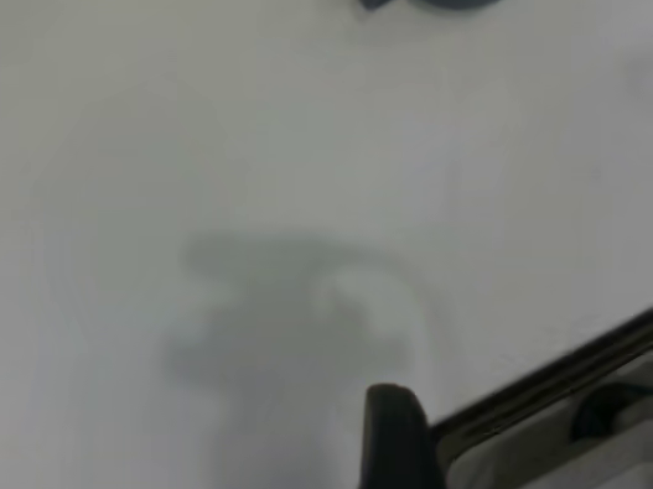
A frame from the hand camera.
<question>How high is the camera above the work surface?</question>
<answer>Around 53 cm.</answer>
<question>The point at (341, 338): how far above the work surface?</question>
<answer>Around 0 cm.</answer>
